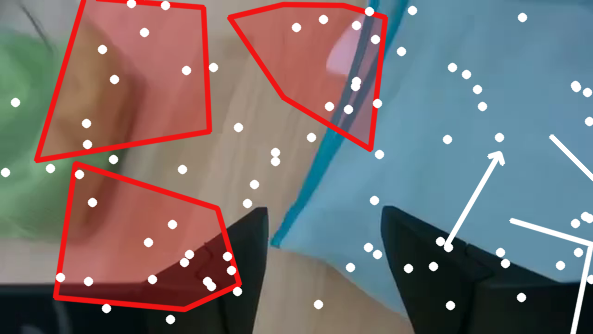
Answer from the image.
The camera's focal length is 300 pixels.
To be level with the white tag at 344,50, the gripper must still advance 0.127 m.
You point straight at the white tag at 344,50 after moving 0.021 m right and 0.062 m up.
